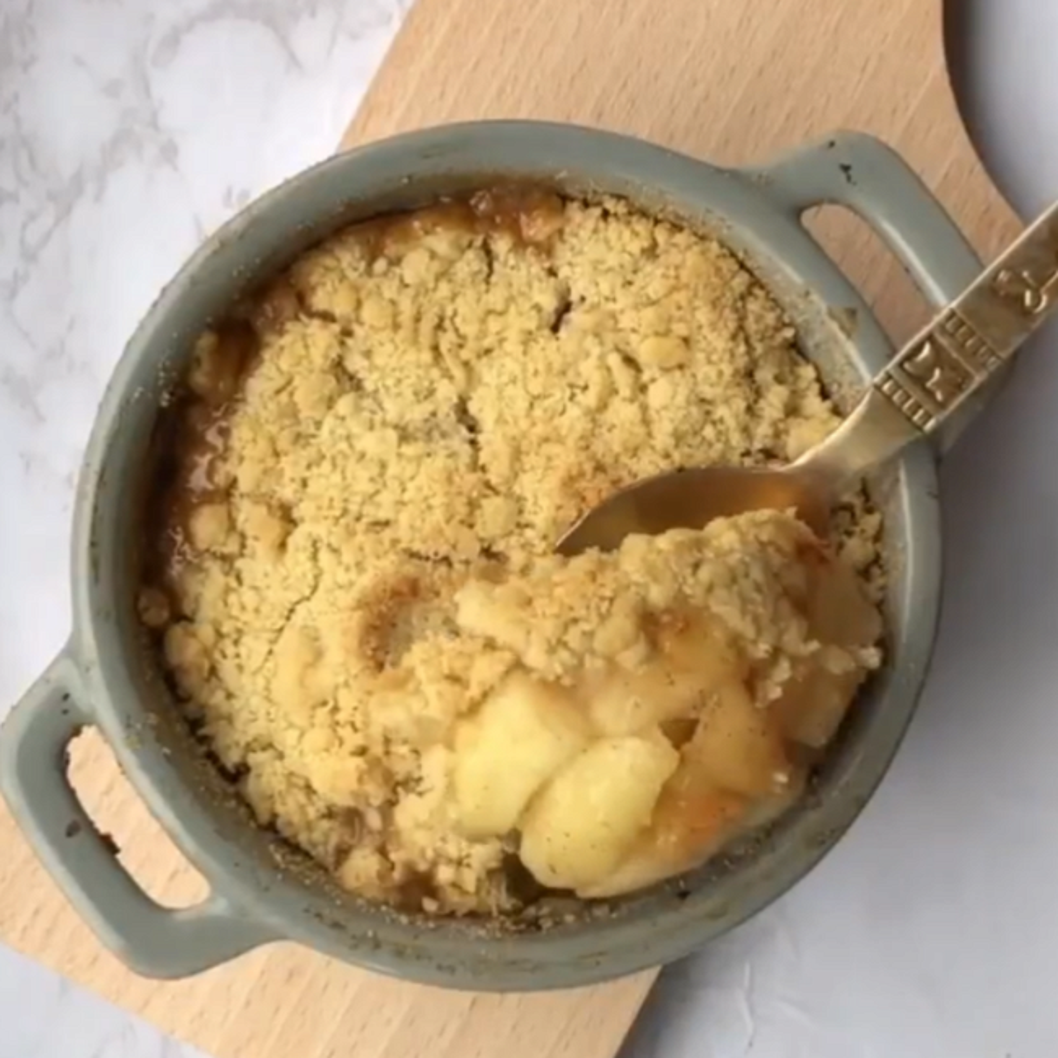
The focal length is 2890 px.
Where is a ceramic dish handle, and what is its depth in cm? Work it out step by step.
Pixel: (891, 217)
Endpoints: (819, 142), (1005, 373)
Apparent span = sqrt((1005 - 819)^2 + (373 - 142)^2) = 297 px
Real span ≈ 4.4 cm
Distance = focal length * real span / apparent span = 2890 * 4.4 / 297 = 42.8 cm
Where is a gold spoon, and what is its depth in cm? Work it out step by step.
Pixel: (870, 424)
Endpoints: (562, 550), (1055, 287)
Apparent span = sqrt((1055 - 562)^2 + (550 - 287)^2) = 559 px
Real span ≈ 8.4 cm
Distance = focal length * real span / apparent span = 2890 * 8.4 / 559 = 43.4 cm
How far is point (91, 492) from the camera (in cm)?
43.4
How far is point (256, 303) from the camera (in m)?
0.444
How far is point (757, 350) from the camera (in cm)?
44.1
